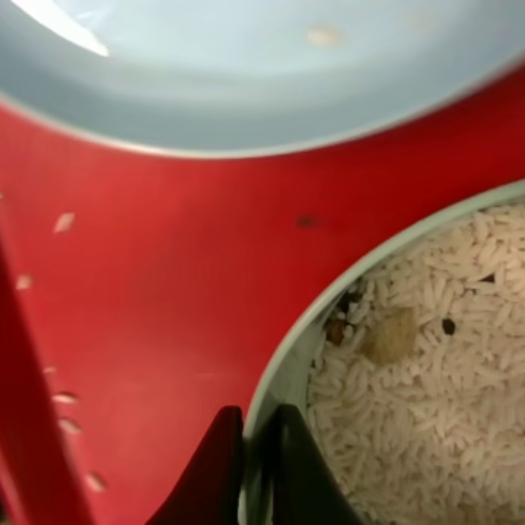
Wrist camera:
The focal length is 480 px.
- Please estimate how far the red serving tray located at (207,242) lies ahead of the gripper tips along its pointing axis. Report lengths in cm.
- 3.9 centimetres
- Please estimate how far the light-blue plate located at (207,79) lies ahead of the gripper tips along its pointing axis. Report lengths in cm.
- 4.2 centimetres
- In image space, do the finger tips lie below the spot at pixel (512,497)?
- no
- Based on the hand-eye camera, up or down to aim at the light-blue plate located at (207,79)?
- up
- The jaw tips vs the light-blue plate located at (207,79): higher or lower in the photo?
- lower
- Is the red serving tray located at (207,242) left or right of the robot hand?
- left
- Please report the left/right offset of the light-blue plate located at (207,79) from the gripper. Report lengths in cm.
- 1.1 centimetres left
